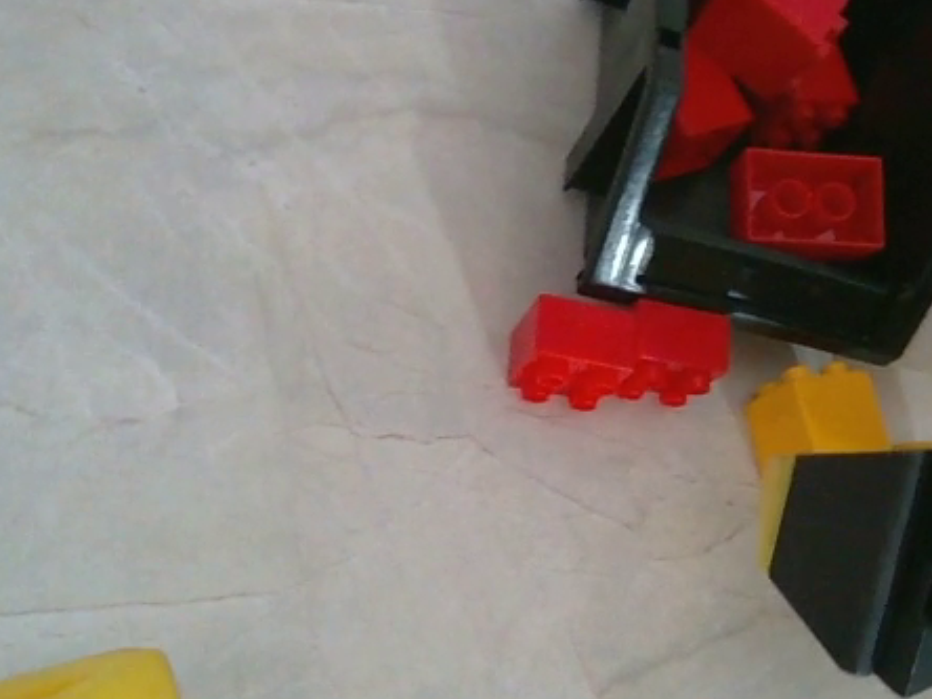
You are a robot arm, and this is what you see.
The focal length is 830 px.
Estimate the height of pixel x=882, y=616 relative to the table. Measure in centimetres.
roughly 7.5 cm

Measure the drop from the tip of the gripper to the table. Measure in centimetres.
roughly 14.9 cm

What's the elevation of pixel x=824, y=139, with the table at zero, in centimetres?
roughly 1.6 cm

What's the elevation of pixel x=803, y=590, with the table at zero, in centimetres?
roughly 5.5 cm

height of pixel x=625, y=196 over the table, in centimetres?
roughly 5.1 cm

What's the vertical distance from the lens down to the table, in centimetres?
roughly 24.1 cm

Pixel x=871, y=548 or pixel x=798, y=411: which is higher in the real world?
pixel x=871, y=548

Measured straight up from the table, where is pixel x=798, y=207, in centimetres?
roughly 4.4 cm

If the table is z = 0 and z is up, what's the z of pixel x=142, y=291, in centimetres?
roughly 0.0 cm

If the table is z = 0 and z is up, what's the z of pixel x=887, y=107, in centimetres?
roughly 4.3 cm

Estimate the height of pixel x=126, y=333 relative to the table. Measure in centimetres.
roughly 0.0 cm

